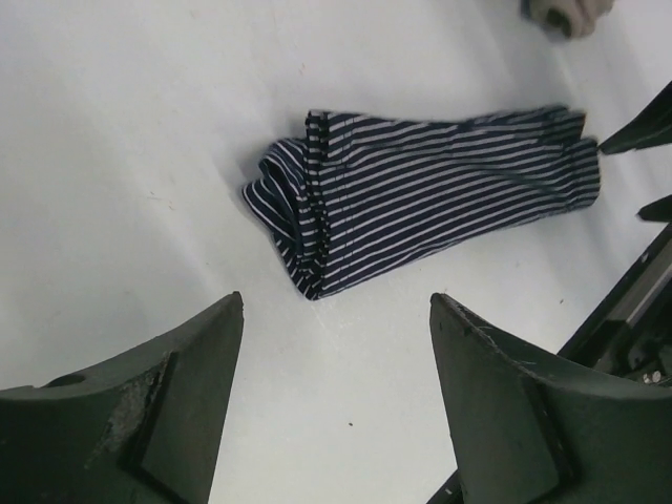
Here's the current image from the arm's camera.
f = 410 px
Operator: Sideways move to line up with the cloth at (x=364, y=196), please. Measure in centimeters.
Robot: Right 1.7 centimeters
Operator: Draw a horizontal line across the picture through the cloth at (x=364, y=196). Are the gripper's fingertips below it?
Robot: Yes
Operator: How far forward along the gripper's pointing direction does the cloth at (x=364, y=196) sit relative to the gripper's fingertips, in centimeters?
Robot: 10.2 centimeters
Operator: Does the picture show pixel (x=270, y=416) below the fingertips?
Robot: Yes
